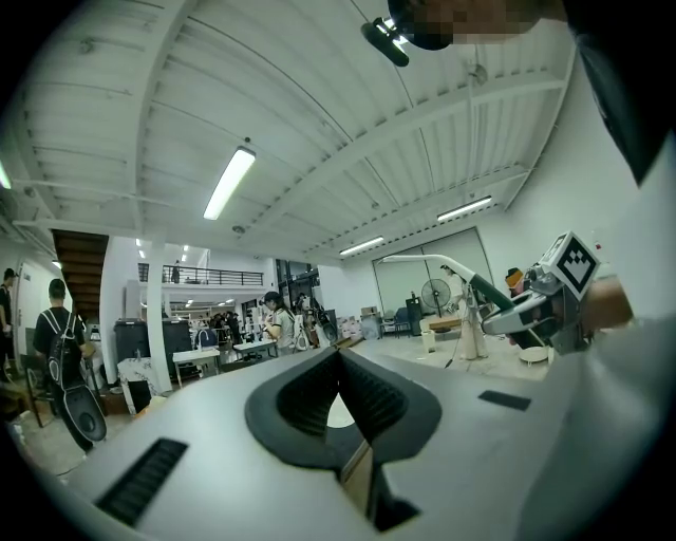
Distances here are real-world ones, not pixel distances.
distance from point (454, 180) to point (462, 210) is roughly 0.6 m
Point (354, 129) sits 1.3 m from the camera.
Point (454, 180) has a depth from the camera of 2.2 m.
